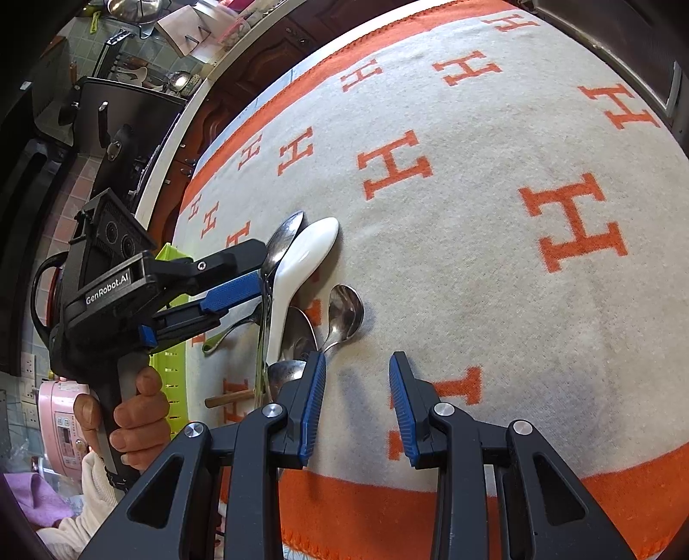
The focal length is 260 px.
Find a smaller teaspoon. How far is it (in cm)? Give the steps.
Position in the image: (345, 308)
Edges: (341, 343), (349, 286)
Apparent size = sqrt((349 - 341)^2 + (343 - 286)^2) = 58 px
Real size: about 3.2 cm
Depth = focal length * real size / apparent size = 260 * 3.2 / 58 = 14.3 cm
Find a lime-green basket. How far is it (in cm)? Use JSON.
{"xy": [172, 366], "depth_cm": 26.6}
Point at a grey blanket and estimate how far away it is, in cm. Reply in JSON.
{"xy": [474, 216], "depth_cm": 11.8}
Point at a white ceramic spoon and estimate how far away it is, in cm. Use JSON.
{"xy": [302, 267], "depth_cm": 15.6}
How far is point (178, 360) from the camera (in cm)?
27.6
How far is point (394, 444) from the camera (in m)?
0.118
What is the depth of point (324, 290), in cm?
16.4
